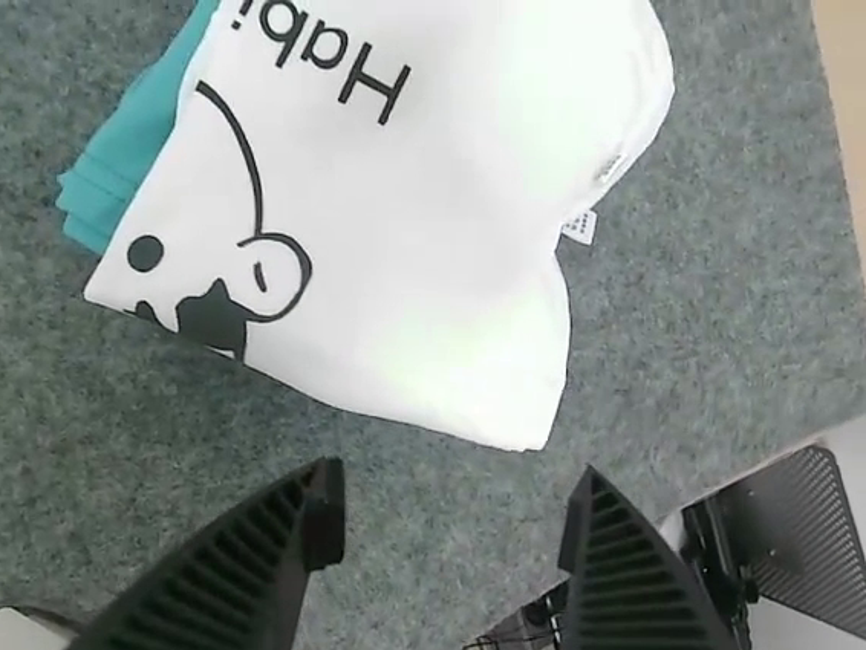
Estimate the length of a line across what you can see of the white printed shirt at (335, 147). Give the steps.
Actual span ≈ 17.6 cm
Endpoints: (139, 75), (587, 239)
Span in pixels = √((587 − 139)² + (239 − 75)²) = 477 px
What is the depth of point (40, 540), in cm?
23.4
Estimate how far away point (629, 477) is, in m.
0.33
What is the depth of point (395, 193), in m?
0.21
